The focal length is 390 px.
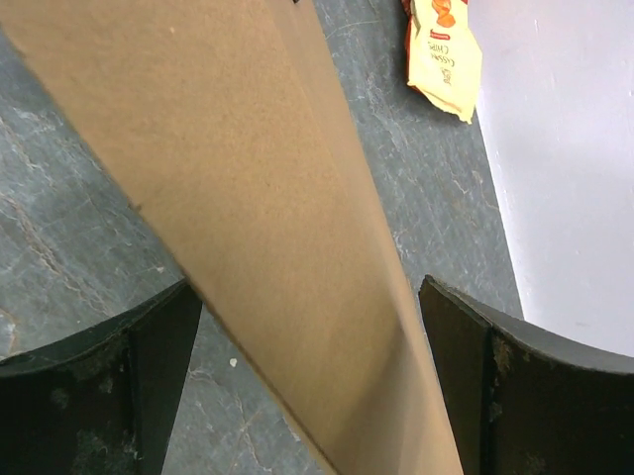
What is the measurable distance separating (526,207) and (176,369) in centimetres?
70.0

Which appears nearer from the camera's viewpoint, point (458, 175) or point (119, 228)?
point (119, 228)

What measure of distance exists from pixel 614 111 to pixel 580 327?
37.1cm

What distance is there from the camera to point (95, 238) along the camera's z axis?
25.9 cm

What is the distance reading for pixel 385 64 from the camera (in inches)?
19.17

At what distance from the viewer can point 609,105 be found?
0.553 meters

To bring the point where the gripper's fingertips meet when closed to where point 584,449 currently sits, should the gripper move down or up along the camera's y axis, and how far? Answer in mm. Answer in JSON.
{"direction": "down", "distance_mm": 17}

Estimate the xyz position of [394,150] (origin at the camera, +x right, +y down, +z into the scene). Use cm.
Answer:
(10.0, -11.0, 48.7)

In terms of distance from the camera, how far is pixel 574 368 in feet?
0.210

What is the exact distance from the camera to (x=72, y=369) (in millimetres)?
71

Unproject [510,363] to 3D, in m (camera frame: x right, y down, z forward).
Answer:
(0.042, 0.027, 0.083)

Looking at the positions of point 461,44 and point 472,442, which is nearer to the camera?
point 472,442

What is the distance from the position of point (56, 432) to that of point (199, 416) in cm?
25.7

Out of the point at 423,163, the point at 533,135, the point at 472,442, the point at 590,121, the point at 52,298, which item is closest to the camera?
the point at 472,442

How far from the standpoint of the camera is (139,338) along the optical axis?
0.318 feet

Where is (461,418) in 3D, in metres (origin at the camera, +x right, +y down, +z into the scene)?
(0.042, 0.052, 0.112)

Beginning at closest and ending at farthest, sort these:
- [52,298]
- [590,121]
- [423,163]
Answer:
[52,298] → [423,163] → [590,121]

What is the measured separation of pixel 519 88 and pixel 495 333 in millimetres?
658

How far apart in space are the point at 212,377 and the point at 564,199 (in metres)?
0.616

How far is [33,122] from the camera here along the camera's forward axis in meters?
0.240

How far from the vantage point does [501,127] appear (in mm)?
657

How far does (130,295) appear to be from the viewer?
271 mm

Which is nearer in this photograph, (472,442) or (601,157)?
(472,442)

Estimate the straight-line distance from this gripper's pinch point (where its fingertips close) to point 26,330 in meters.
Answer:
0.193

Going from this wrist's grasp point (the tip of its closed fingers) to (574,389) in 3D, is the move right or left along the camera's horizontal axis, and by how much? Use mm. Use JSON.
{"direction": "right", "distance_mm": 45}

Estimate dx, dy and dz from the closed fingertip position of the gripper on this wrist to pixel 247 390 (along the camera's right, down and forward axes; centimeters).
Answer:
(-5.5, 11.0, 17.6)

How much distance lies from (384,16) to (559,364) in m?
0.526
